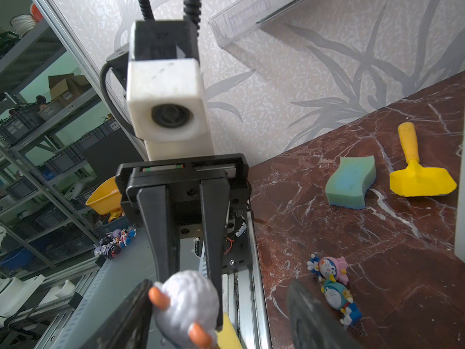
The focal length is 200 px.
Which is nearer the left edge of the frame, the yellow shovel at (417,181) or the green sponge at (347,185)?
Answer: the green sponge
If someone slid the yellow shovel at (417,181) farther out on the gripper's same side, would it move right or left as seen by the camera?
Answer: right
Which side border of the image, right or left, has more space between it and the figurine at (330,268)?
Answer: left
